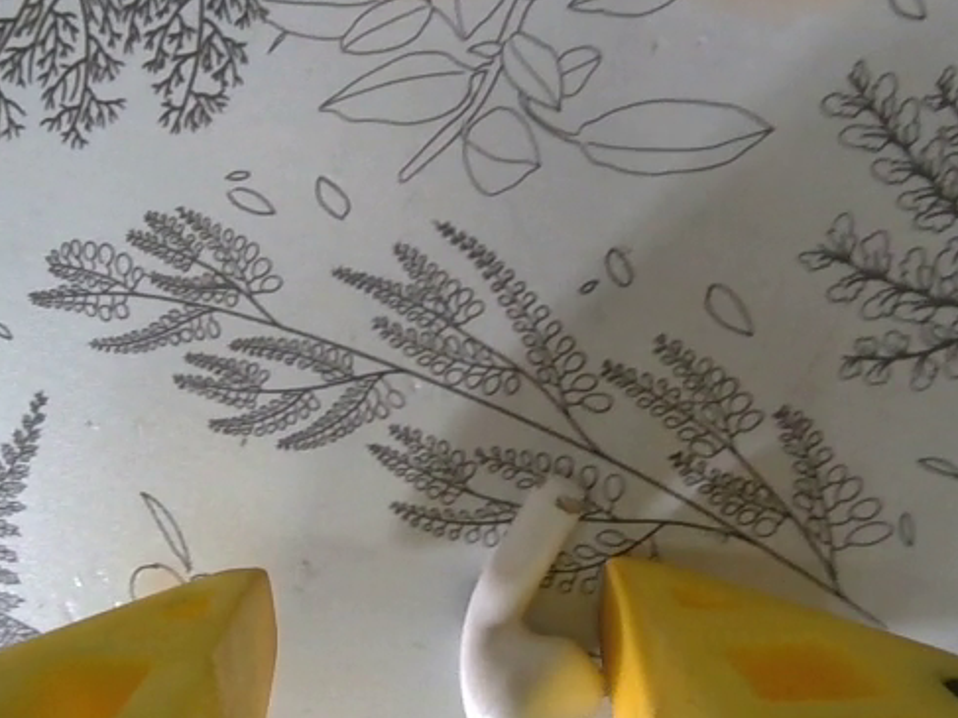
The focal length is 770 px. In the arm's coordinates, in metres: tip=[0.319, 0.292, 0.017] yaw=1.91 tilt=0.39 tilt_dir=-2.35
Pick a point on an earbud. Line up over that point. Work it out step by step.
Earbud: pixel (530, 685)
Where the gripper would land: (442, 591)
Gap right in the image ≈ 0.011 m
Gap up in the image ≈ -0.010 m
Image right, in the arm's axes = (cos(yaw), sin(yaw)) = (cos(1.91), sin(1.91)) = (-0.333, 0.943)
Image up, in the arm's axes = (-sin(yaw), cos(yaw)) = (-0.943, -0.333)
Move = gap right × image right + gap up × image up = 0.011 × (-0.333, 0.943) + (-0.010) × (-0.943, -0.333) = (0.006, 0.014) m
Target = tip + move = (0.319, 0.292) + (0.006, 0.014) = (0.325, 0.306) m
Length of the move = √(0.006² + 0.014²) = 0.015 m
Lined up before the move (within 0.02 m)? 0.015 < 0.02, so yes
